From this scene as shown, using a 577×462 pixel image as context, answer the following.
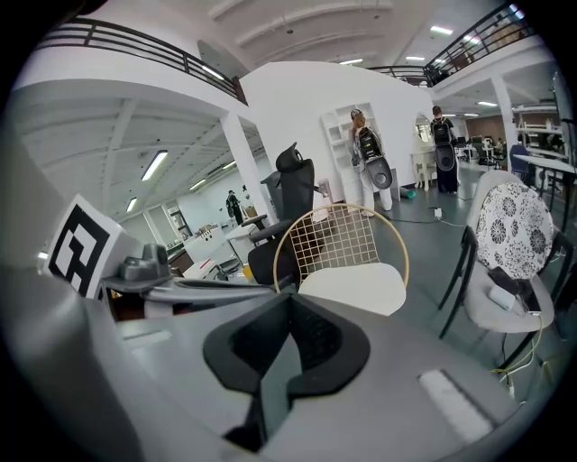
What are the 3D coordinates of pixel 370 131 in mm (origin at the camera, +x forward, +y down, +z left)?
(1371, -1254, -1019)

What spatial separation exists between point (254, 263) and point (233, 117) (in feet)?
7.846

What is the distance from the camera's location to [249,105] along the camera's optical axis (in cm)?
232.7

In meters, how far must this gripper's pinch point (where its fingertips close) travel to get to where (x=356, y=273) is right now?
0.525

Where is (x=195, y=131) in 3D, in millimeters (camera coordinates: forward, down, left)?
(2057, -1981, 1932)

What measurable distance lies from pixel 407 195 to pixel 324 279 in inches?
98.86

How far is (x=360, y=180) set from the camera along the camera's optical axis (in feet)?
6.907

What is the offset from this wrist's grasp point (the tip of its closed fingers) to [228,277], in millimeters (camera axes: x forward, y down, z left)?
(2100, 791, 1094)

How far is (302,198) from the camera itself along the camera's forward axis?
2.908 ft

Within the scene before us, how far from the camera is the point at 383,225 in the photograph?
1592 mm

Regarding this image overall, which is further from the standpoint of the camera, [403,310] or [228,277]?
[228,277]

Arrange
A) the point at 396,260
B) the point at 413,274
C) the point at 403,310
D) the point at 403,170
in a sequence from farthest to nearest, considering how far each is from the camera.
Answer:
the point at 403,170
the point at 396,260
the point at 413,274
the point at 403,310

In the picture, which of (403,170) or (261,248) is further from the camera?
(403,170)

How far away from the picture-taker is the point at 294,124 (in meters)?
2.313

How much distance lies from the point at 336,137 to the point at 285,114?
114.9 centimetres

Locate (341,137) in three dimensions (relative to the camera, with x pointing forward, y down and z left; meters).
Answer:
(2.144, -1.687, -0.919)

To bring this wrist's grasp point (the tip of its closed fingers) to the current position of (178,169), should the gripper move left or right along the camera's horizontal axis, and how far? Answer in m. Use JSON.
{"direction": "left", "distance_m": 3.283}

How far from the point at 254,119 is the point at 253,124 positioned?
114 millimetres

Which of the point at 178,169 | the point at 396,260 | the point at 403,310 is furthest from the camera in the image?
the point at 178,169

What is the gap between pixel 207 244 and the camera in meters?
3.653

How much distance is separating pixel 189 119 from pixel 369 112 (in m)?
3.216

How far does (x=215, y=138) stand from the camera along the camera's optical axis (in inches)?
95.37

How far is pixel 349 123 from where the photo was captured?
2002 millimetres

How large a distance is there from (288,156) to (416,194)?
254.6 centimetres

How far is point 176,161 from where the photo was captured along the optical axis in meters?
2.703

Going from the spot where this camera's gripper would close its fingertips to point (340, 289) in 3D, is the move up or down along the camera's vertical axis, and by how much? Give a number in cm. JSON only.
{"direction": "down", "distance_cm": 18.0}

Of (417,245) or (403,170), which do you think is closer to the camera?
(417,245)
